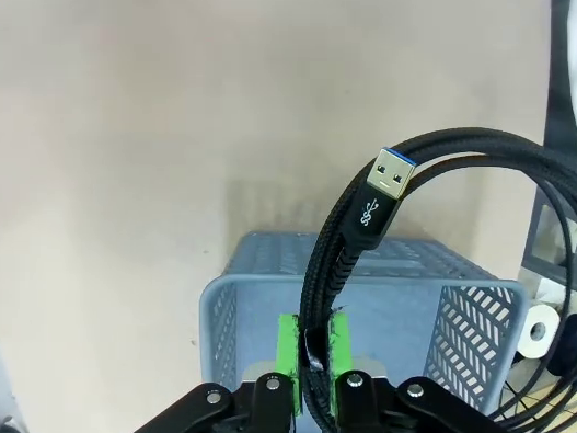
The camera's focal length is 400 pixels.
The spot at pixel 278,367 and the spot at pixel 239,104: which of them is farther from the lens? Return JSON.
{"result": "spot at pixel 239,104"}
So how far away from us is the spot at pixel 18,49 in this picture? I need it in inches. Return JSON.
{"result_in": 11.8}
Let me check the distance from the spot at pixel 278,367 to the spot at pixel 227,80. I need it in inches. Return JSON.
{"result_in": 10.4}
